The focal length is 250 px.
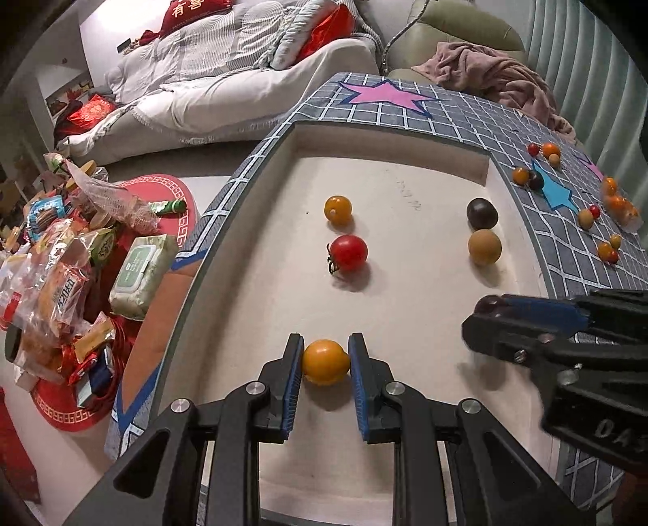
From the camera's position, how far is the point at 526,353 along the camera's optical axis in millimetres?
70

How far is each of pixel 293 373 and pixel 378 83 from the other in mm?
581

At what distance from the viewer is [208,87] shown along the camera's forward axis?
2.750 ft

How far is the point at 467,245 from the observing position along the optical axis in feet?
0.546

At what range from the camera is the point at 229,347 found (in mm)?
132

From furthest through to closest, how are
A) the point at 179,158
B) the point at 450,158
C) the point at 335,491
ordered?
the point at 179,158 → the point at 450,158 → the point at 335,491

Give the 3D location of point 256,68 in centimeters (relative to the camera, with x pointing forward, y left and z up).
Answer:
(90.3, 35.9, 105.8)

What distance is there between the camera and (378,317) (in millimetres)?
139

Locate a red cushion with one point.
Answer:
(194, 12)

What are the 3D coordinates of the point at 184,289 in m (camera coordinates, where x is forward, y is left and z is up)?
(0.148, 0.096, -0.009)

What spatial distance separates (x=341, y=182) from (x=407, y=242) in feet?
0.269

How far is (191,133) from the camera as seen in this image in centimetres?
100.2

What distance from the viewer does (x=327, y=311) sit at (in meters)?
0.142

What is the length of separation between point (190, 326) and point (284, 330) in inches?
2.03

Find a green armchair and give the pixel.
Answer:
(457,24)

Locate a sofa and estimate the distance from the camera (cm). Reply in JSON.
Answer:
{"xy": [227, 84], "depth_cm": 81.5}

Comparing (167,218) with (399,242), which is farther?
(167,218)

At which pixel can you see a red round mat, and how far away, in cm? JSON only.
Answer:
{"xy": [161, 189], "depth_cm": 54.8}

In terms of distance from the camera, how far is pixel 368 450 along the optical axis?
101 mm

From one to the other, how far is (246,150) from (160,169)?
2.012ft

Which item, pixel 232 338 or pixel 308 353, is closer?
pixel 308 353

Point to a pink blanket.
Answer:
[498, 73]
